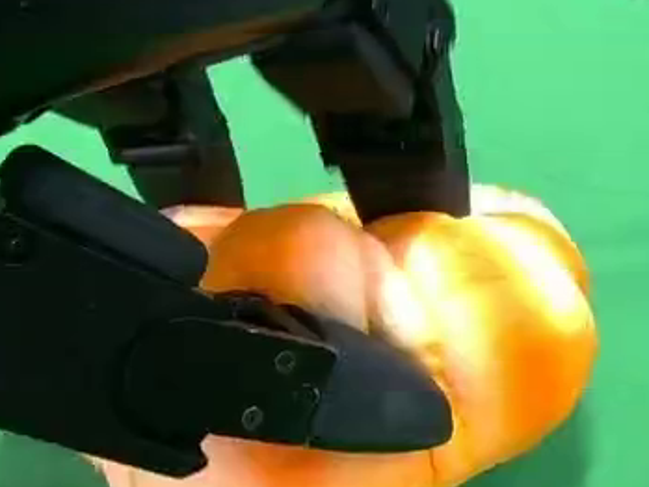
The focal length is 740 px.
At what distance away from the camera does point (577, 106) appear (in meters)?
0.308

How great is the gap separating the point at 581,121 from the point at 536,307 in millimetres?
187

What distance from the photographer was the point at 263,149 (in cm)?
27.3

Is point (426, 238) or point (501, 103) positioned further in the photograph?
point (501, 103)

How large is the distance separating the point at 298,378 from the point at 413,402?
2.1 cm

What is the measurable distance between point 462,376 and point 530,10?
1.155 feet

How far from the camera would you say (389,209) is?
0.142 meters

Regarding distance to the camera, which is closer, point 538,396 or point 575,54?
point 538,396

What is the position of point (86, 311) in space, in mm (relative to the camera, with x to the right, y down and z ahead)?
(-27, 8, 85)

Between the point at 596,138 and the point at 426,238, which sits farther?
the point at 596,138

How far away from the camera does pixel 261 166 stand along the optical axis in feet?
0.864

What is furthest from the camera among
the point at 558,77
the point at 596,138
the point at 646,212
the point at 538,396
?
the point at 558,77

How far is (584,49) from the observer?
0.369 meters

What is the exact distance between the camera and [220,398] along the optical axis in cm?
9.3

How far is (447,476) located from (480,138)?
0.180m

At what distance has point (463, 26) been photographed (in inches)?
15.52

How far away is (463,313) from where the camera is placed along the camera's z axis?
0.128 m

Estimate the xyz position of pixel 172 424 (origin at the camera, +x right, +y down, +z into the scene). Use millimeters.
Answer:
(-19, 22, 92)

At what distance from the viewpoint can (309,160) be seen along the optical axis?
10.52 inches

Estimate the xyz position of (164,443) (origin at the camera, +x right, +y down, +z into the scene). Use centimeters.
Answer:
(-2.0, 2.5, 9.2)

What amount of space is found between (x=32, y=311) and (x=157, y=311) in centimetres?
1.4

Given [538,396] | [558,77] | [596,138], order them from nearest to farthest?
[538,396]
[596,138]
[558,77]

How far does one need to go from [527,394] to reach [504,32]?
29.9 cm
